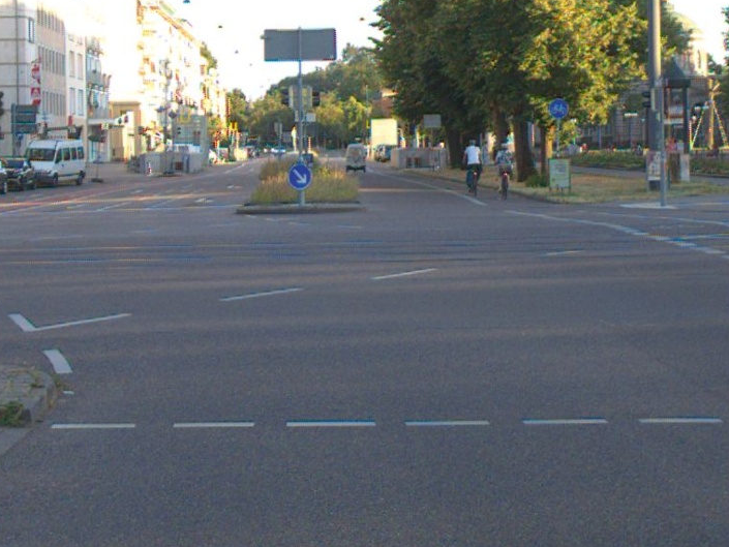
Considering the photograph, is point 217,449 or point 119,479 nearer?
point 119,479

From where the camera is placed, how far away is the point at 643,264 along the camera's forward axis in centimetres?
2093

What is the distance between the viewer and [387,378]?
11.9 m

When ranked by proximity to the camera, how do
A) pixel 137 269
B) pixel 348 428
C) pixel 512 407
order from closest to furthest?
pixel 348 428 < pixel 512 407 < pixel 137 269

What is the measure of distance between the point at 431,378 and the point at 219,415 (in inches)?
86.2

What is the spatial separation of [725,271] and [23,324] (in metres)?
8.69

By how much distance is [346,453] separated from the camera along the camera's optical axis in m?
8.97

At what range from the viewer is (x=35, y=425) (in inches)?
384

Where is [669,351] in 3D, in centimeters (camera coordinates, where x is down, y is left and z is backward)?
(59, -243, -1340)

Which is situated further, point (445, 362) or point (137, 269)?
point (137, 269)

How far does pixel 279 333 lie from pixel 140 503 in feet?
21.7

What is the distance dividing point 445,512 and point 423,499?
287mm

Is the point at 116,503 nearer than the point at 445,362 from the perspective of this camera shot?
Yes

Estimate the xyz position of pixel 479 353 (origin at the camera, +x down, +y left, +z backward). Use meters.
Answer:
(0.59, -0.90, -13.21)

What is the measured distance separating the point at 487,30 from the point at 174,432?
170 feet

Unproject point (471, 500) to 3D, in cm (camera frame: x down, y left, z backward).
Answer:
(99, -49, -776)

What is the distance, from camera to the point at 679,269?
20142 millimetres

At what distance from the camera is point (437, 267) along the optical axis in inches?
824

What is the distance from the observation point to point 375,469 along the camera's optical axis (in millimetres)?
8447

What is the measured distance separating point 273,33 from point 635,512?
129 feet

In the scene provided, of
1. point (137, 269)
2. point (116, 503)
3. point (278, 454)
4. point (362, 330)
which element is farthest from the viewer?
point (137, 269)

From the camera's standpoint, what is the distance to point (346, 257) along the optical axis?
75.6ft

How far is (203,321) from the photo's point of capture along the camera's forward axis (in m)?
15.4
